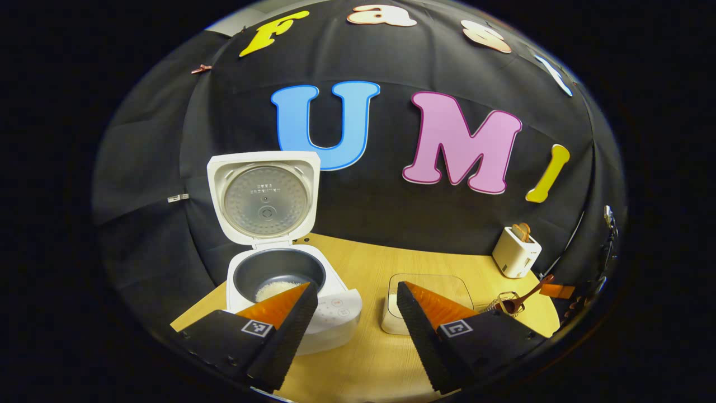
Going straight from the white rice cooker at (329, 313) to the dark inner pot at (278, 274) covers 26.8 cm.
Looking through the camera, the spot at (432, 88) is about 34.1 cm away.
In this photo, of the rice tub at (447, 282) and the white rice cooker at (329, 313), the more distant one is the rice tub.
The estimated distance from the spot at (232, 218) to the rice tub at (447, 282) is 56.7 cm.
A straight line from the spot at (276, 238) to the spot at (421, 186) would be 43.6 cm long.
Of the spot at (276, 238) and the spot at (248, 123), the more remote from the camera is the spot at (248, 123).
